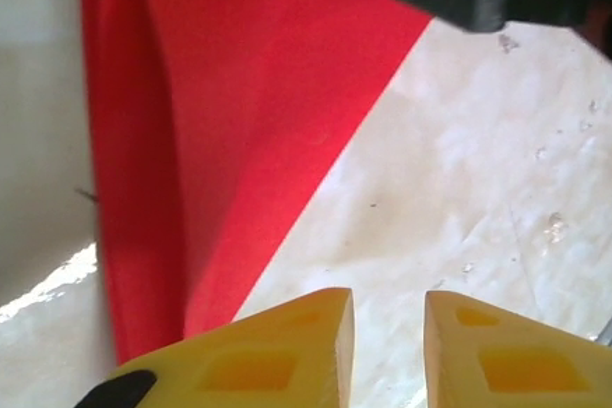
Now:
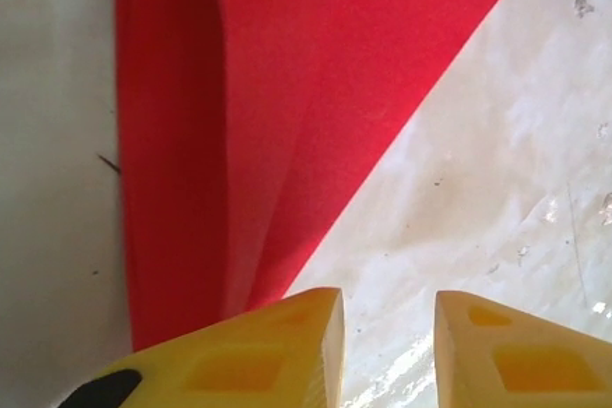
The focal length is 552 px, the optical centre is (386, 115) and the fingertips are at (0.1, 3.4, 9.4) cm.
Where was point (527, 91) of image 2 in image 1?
[458, 120]
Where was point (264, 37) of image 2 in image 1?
[206, 84]
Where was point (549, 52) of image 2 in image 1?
[477, 84]
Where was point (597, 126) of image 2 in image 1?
[534, 150]
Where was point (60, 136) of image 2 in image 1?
[42, 172]
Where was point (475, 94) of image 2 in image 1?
[406, 124]
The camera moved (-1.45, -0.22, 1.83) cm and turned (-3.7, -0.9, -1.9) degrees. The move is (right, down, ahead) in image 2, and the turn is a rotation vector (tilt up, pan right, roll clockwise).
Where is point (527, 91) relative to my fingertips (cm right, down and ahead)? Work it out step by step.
Same point in image 1: (458, 120)
Lens distortion: small
Corrected for the turn = (458, 120) rotated by (3.7, 0.9, 1.9) degrees = (467, 87)
Parallax in x = 467 − 527 = -60 px
Pixels from centre = 467 − 386 = 81 px
Depth = (focal length × move right − pixels from centre × move ahead) / parallax = (552 × (-1.45) − 81 × 1.83) / (-60) = (-800.4 − 148.23) / (-60) = -948.63 / (-60) = 15.8 cm
Right of the camera = (x − centre x) × depth / focal length = (527 − 386) × 15.8 / 552 = 4.0 cm
Down from the camera = (y − centre y) × depth / focal length = (91 − 115) × 15.8 / 552 = -0.7 cm
Offset = (right, down, depth) − fingertips = (4.0, -0.7, 15.8) − (0.1, 3.4, 9.4) = (3.9, -4.1, 6.4) cm
Between the fingers? no
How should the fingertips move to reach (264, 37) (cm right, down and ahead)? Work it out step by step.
Same point in image 1: (206, 84)
Lens distortion: small
Corrected for the turn = (206, 84) rotated by (3.7, 0.9, 1.9) degrees = (216, 42)
Parallax in x = 216 − 264 = -48 px
Pixels from centre = 216 − 386 = -170 px
Depth = (focal length × move right − pixels from centre × move ahead) / parallax = (552 × (-1.45) − (-170) × 1.83) / (-48) = (-800.4 − (-311.1)) / (-48) = -489.3 / (-48) = 10.2 cm
Right of the camera = (x − centre x) × depth / focal length = (264 − 386) × 10.2 / 552 = -2.3 cm
Down from the camera = (y − centre y) × depth / focal length = (37 − 115) × 10.2 / 552 = -1.4 cm
Offset = (right, down, depth) − fingertips = (-2.3, -1.4, 10.2) − (0.1, 3.4, 9.4) = (-2.4, -4.8, 0.8) cm
Between the fingers? no
